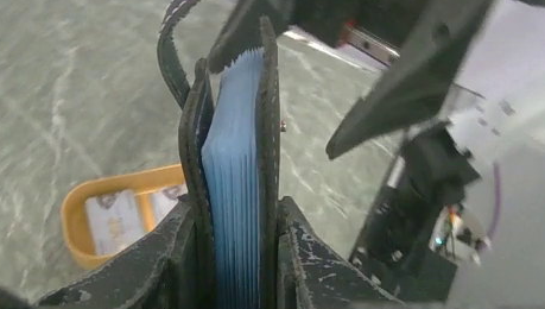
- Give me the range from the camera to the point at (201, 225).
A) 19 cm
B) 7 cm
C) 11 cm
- C) 11 cm
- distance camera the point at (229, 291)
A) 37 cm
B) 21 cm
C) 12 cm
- C) 12 cm
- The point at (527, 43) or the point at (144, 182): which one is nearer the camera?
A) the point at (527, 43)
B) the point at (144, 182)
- B) the point at (144, 182)
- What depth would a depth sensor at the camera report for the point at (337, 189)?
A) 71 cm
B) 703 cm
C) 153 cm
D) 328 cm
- A) 71 cm
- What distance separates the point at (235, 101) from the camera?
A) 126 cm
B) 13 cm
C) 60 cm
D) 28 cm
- B) 13 cm
